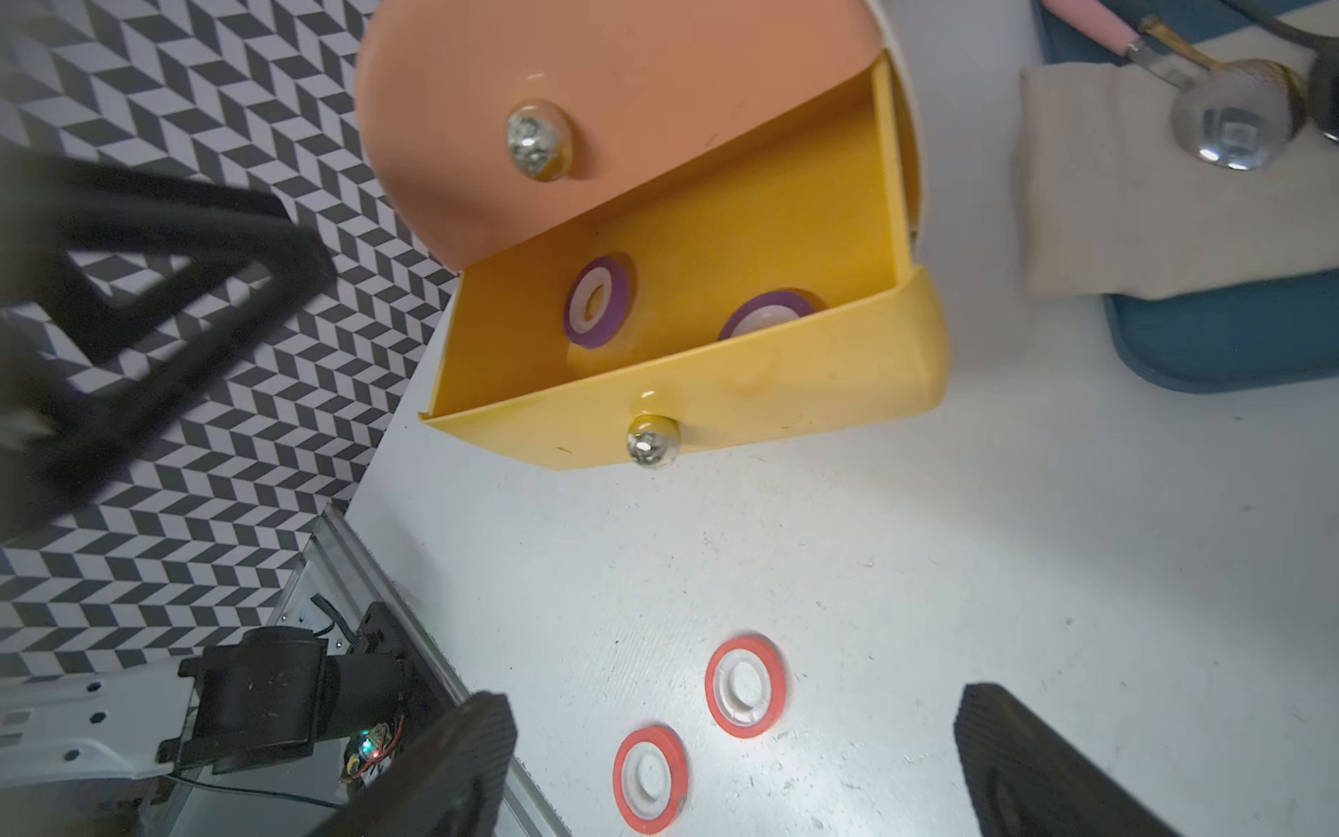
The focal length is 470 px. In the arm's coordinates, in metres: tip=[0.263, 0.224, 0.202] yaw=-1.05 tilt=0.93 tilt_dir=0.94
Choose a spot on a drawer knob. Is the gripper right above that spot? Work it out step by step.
Drawer knob: pixel (653, 434)
Going straight down, the gripper lands at: (876, 655)
Gap right in the image ≈ -0.052 m
Gap up in the image ≈ 0.080 m
Image right, in the arm's axes = (cos(yaw), sin(yaw)) = (cos(-1.05), sin(-1.05)) = (0.498, -0.867)
Image up, in the arm's axes = (-sin(yaw), cos(yaw)) = (0.867, 0.498)
Move = gap right × image right + gap up × image up = -0.052 × (0.498, -0.867) + 0.080 × (0.867, 0.498) = (0.043, 0.085) m
Goal = tip + move = (0.263, 0.224) + (0.043, 0.085) = (0.306, 0.309) m
Length of the move = √(0.043² + 0.085²) = 0.095 m
Lined up (within 0.02 m)? 0.095 ≥ 0.02, so no
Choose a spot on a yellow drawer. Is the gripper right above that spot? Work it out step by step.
Yellow drawer: pixel (783, 210)
Going straight down, the gripper lands at: (876, 655)
Gap right in the image ≈ -0.005 m
Gap up in the image ≈ 0.198 m
Image right, in the arm's axes = (cos(yaw), sin(yaw)) = (cos(-1.05), sin(-1.05)) = (0.498, -0.867)
Image up, in the arm's axes = (-sin(yaw), cos(yaw)) = (0.867, 0.498)
Move = gap right × image right + gap up × image up = -0.005 × (0.498, -0.867) + 0.198 × (0.867, 0.498) = (0.169, 0.103) m
Goal = tip + move = (0.263, 0.224) + (0.169, 0.103) = (0.432, 0.327) m
Length of the move = √(0.169² + 0.103²) = 0.198 m
Lined up (within 0.02 m)? 0.198 ≥ 0.02, so no
